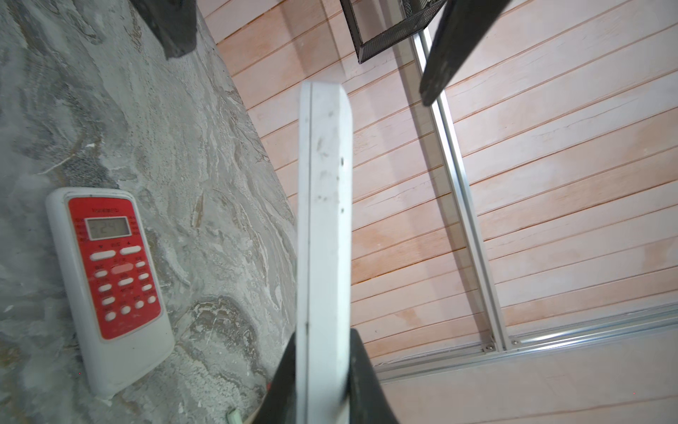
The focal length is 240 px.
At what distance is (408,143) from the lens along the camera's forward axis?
54.0 cm

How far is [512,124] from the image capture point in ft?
1.67

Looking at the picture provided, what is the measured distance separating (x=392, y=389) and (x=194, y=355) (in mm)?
646

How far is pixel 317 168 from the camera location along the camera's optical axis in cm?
5.8

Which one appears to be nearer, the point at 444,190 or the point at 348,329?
the point at 348,329

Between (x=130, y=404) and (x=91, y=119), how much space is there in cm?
21.9

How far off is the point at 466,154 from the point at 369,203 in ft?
0.79

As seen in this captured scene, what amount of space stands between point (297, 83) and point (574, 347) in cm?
89.4

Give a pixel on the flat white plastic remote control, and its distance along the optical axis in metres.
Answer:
(322, 205), 0.059 metres

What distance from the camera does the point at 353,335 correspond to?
2.93 inches

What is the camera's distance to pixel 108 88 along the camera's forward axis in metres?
0.23

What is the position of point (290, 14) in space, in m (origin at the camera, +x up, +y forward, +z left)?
(0.372, 0.487, 0.064)

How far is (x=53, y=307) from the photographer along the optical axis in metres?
0.15

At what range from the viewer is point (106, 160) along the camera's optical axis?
208 millimetres

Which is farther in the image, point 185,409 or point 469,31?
point 185,409

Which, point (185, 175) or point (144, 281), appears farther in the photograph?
point (185, 175)

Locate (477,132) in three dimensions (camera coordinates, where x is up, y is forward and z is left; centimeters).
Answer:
(15.5, 51.9, -34.2)

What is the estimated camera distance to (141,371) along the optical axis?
0.17 metres
